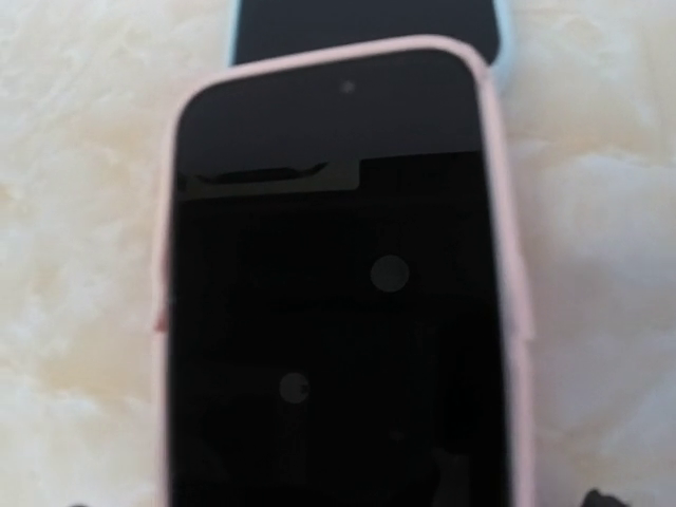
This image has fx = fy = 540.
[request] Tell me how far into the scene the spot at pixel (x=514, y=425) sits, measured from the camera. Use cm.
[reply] 9.4 cm
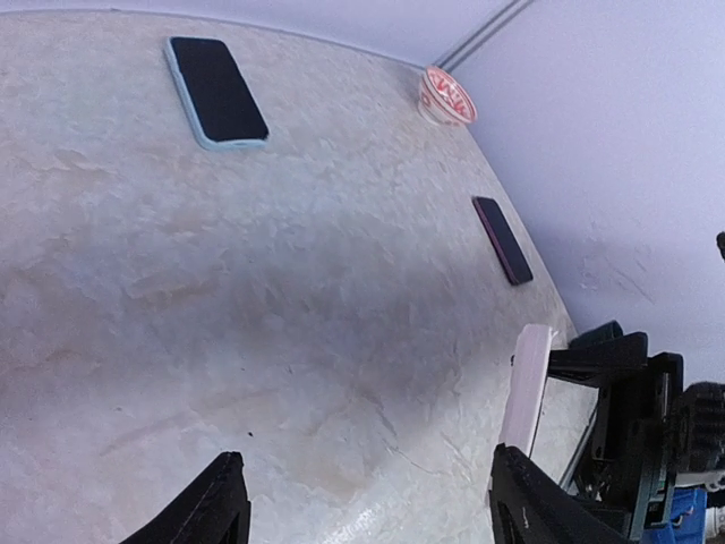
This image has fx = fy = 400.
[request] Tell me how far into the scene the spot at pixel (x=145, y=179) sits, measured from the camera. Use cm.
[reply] 26.9 cm
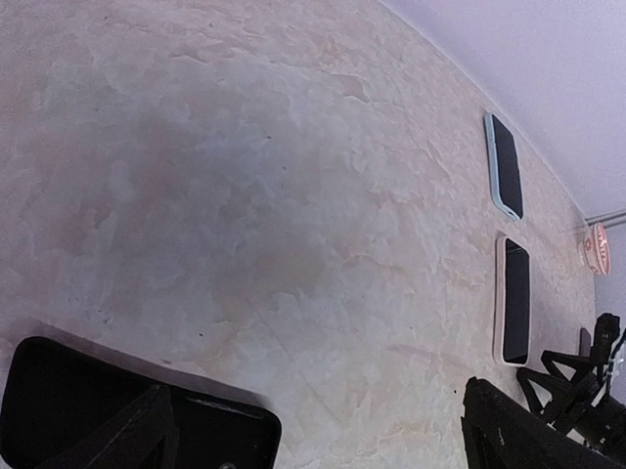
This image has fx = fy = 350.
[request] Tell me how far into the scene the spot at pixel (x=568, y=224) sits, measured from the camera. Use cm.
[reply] 58.3 cm
